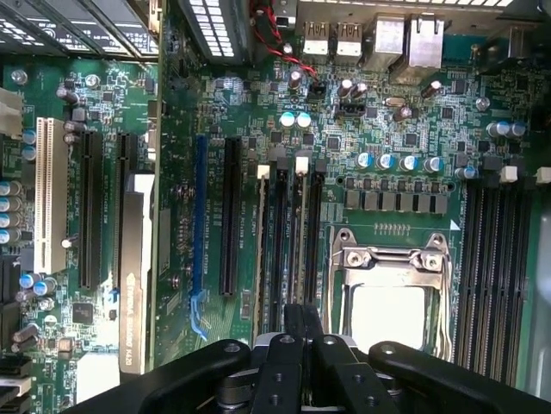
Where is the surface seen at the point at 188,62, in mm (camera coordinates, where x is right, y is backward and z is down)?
(-41, -160, -71)

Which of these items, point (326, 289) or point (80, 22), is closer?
point (80, 22)

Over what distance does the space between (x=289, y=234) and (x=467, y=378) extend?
124 mm

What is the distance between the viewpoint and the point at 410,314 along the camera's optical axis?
0.649ft

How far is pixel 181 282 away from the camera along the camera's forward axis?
0.17 meters

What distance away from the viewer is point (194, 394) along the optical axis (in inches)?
3.44

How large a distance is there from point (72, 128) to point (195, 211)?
8.2 centimetres

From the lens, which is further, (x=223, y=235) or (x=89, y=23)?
(x=223, y=235)

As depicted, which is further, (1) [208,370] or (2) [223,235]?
(2) [223,235]

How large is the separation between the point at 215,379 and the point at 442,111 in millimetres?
189

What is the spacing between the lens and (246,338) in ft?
0.67

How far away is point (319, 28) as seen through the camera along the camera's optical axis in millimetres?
179

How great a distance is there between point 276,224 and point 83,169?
113 millimetres

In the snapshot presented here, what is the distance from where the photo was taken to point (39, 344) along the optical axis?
0.20 m

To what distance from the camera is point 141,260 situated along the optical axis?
131 mm

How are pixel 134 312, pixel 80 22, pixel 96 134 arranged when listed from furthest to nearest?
pixel 96 134, pixel 80 22, pixel 134 312

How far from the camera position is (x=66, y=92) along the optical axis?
0.605 feet

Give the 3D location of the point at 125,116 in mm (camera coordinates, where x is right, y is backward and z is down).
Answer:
(-88, -197, -55)

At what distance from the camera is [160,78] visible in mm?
126

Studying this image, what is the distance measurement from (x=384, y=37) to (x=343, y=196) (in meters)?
0.09

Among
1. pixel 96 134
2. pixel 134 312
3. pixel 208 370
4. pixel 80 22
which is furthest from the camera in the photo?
pixel 96 134

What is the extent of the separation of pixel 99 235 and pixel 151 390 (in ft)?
0.47

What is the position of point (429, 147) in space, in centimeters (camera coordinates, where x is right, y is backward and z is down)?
(9.2, -20.0, -3.8)
